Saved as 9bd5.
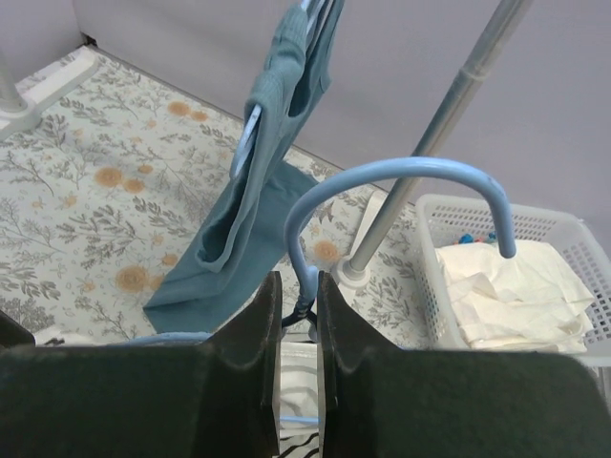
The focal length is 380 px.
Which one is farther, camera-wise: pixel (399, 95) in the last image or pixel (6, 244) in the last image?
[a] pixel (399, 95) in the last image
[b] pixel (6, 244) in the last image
[a]
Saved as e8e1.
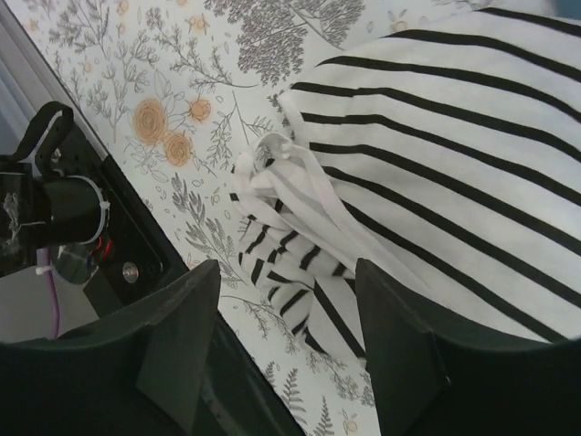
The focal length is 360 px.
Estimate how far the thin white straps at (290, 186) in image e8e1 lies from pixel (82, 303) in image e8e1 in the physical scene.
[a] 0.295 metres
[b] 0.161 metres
[a]
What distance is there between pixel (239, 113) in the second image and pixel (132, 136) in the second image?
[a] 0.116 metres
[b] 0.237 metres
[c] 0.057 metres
[a]
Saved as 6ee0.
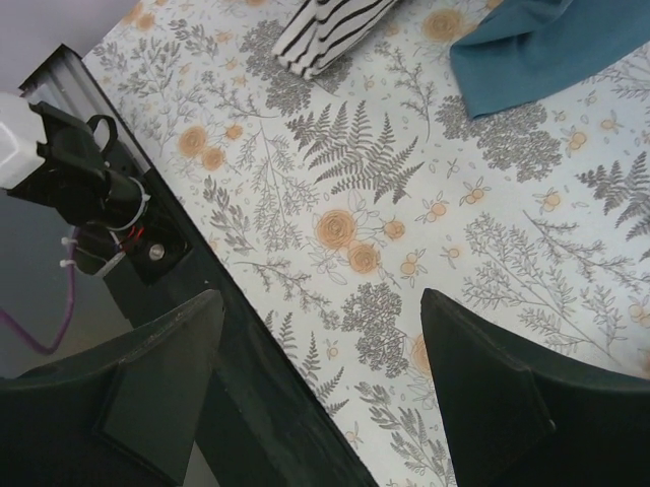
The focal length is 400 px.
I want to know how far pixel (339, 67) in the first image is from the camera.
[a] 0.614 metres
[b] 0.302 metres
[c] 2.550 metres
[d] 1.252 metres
[a]
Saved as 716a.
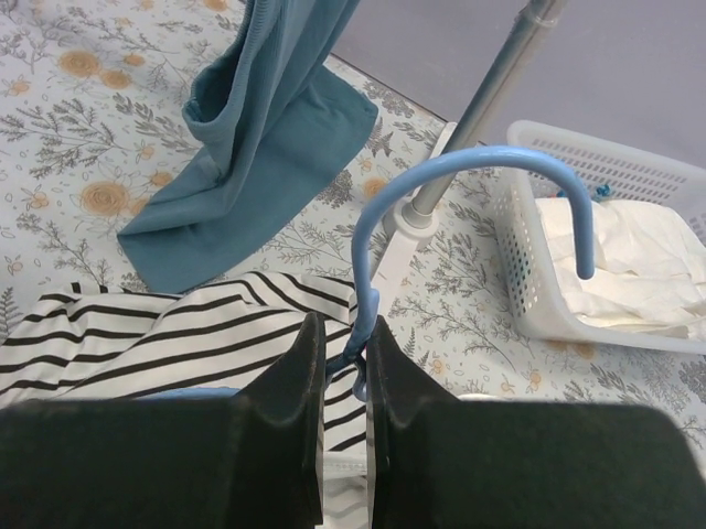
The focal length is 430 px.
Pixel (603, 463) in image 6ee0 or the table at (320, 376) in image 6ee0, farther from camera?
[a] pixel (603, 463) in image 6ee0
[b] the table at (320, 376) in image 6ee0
[b]
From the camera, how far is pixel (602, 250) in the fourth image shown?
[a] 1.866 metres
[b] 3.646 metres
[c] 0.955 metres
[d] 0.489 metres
[d]
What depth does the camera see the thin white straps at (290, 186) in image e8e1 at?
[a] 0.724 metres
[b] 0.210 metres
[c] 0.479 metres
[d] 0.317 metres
[b]
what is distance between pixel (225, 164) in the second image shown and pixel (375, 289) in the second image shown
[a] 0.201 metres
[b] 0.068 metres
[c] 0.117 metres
[a]
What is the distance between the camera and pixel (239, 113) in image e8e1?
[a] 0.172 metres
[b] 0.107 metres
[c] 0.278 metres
[c]
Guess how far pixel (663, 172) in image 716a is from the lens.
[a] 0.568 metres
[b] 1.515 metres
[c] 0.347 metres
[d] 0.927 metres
[a]
